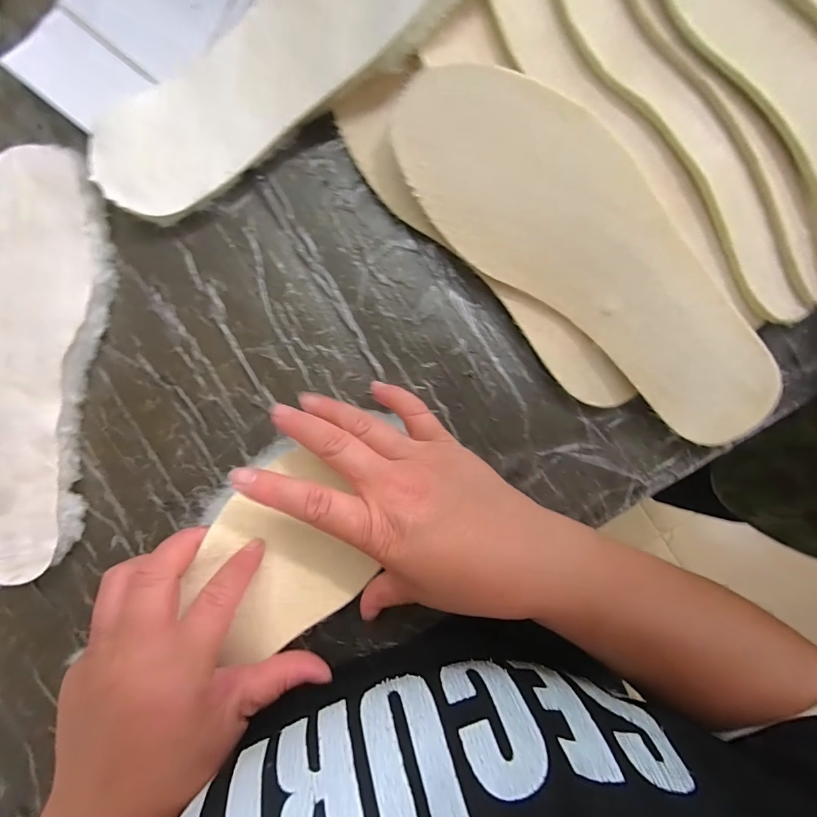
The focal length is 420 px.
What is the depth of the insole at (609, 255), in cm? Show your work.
Edge pixels: (407, 90), (781, 394)
True size: about 27.6 cm
Size in the image = sqrt((781 - 407)^2 + (394 - 90)^2) = 482 px
Depth = focal length * true size / size in the image = 420 * 27.6 / 482 = 24.0 cm
